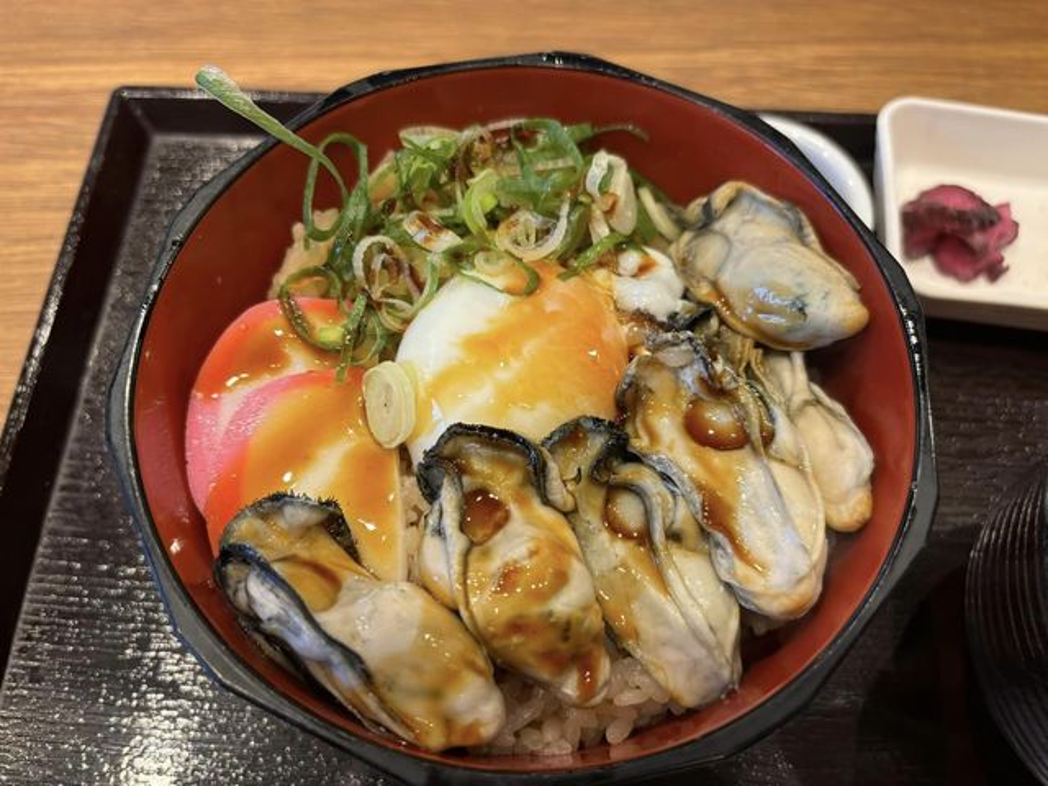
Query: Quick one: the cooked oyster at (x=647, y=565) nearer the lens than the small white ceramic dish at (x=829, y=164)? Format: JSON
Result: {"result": true}
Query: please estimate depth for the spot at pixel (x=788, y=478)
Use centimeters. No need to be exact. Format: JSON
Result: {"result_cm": 23}
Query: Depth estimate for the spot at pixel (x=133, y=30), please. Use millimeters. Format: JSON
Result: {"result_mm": 364}
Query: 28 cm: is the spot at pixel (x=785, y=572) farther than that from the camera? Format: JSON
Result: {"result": false}
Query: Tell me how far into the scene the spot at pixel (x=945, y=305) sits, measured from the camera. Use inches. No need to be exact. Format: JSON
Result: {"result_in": 12}
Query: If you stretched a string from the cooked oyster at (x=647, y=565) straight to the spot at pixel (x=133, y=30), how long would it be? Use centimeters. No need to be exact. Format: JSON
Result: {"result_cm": 23}
